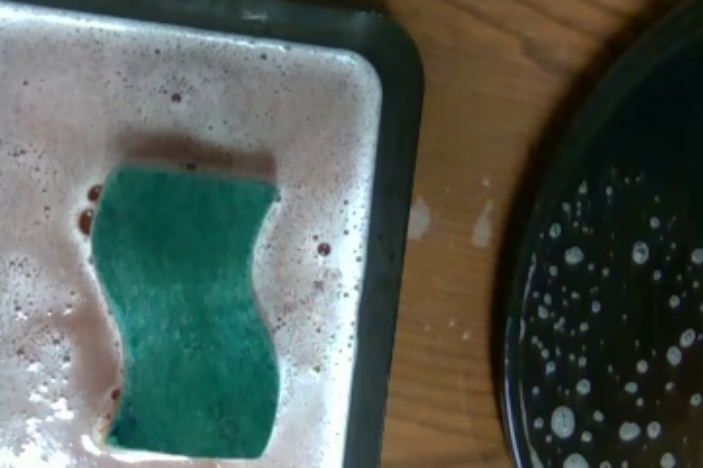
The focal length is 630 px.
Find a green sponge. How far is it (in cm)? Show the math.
Pixel: (175, 224)
Opposite edges: (184, 173), (187, 454)
Apparent size = √((187 − 184)² + (454 − 173)²) = 281 px
Real size ≈ 11.2 cm
Distance = focal length × real size / apparent size = 630 × 11.2 / 281 = 25.1 cm
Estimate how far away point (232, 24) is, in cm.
25.3
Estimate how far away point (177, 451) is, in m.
0.254
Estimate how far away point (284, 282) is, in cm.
27.5
